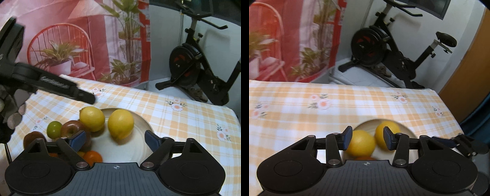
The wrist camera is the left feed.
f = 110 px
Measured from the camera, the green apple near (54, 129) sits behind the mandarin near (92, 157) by 5cm.
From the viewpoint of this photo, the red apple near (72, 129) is 20cm away.
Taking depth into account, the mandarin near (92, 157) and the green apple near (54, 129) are 12cm apart.
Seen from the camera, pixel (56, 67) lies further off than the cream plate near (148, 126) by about 36cm.
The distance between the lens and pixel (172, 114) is 28cm.
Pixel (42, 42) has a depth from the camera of 46cm.
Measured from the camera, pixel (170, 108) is 30cm away.
